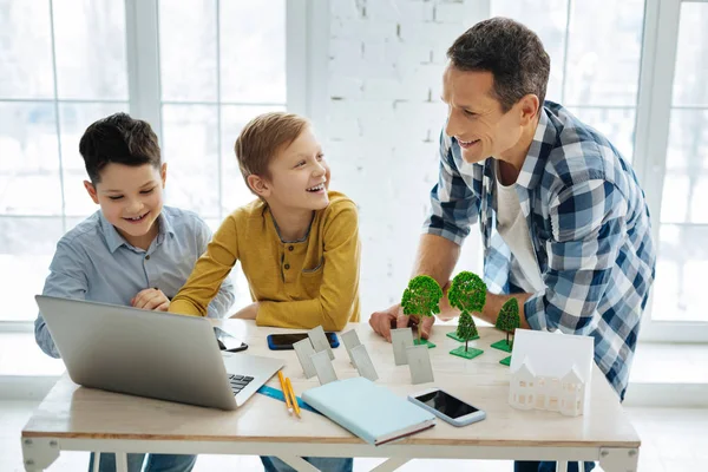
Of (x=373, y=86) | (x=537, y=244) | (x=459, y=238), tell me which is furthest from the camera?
(x=373, y=86)

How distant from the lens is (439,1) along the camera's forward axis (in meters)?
2.92

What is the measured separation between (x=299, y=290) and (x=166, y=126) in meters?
1.49

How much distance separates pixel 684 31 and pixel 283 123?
2091mm

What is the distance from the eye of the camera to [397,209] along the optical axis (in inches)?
121

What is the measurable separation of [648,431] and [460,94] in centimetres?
191

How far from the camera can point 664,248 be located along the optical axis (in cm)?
338

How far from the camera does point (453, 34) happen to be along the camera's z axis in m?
2.95

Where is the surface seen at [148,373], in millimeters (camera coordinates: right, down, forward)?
(-411, 274, 1467)

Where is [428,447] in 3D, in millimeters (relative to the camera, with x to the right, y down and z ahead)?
(138, 391, 1358)

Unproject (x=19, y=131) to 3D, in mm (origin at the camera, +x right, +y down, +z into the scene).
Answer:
(-1451, -453, 3191)

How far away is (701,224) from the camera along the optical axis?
11.0 feet

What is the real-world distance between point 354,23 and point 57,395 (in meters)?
1.94

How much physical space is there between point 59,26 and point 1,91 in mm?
385

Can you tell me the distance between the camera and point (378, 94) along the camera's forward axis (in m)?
2.98

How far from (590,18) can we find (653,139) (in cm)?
59

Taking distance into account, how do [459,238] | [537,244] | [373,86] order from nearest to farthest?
1. [537,244]
2. [459,238]
3. [373,86]

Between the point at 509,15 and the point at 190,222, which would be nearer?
the point at 190,222

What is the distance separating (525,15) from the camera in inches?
123

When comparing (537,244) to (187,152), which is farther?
(187,152)

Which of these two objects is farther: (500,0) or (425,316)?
(500,0)

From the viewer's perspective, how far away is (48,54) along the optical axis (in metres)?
3.12

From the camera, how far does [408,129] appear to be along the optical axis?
9.89 feet
